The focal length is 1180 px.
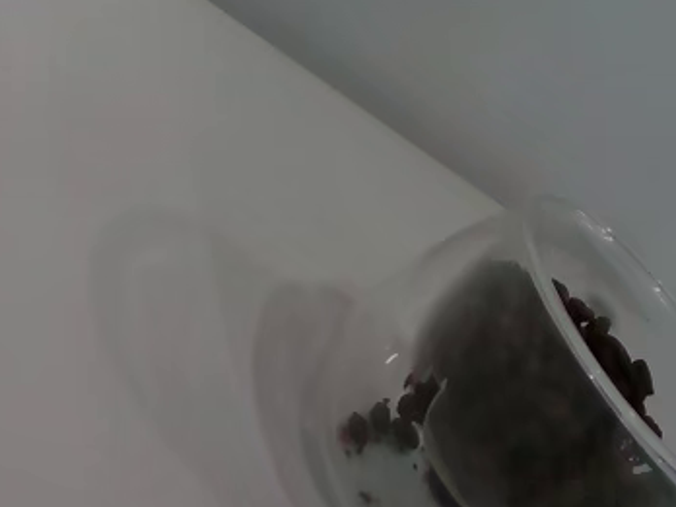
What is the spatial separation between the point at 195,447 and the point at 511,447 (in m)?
0.066

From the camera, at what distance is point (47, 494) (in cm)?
20.9

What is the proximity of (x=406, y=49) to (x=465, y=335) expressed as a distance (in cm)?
21.4

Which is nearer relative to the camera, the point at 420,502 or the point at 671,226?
the point at 420,502

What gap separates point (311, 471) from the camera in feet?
0.905

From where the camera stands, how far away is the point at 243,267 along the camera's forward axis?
0.310 meters

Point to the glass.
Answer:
(531, 449)

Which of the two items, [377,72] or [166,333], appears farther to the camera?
[377,72]

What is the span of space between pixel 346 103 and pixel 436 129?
5.2cm

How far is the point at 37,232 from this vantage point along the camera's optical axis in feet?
0.831

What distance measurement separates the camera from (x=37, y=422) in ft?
0.715

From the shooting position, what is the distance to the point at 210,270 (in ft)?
0.975

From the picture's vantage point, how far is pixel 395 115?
1.546 ft

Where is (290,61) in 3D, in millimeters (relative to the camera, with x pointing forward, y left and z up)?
(427, 17, 69)

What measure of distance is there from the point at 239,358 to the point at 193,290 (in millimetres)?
20

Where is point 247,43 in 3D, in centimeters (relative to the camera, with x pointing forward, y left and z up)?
(40.7, 3.1, 7.2)

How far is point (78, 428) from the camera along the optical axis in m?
0.226
